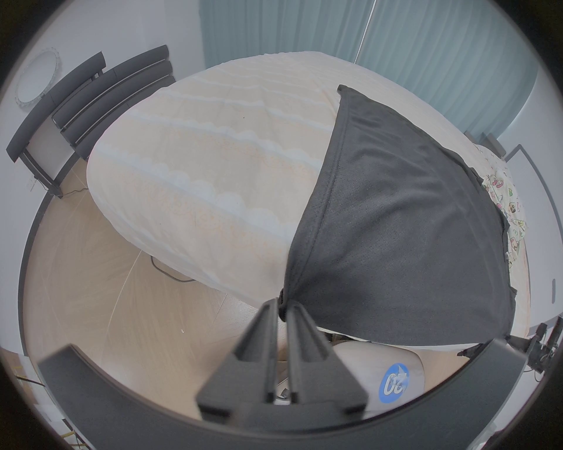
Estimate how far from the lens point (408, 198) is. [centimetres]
Around 12.9 centimetres

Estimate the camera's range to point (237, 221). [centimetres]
Around 11.0 centimetres

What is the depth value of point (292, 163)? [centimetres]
Around 13.5 centimetres

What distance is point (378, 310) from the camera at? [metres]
Around 0.101 metres

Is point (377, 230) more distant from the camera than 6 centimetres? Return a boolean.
True

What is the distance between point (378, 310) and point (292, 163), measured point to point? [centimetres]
Around 15.0 centimetres

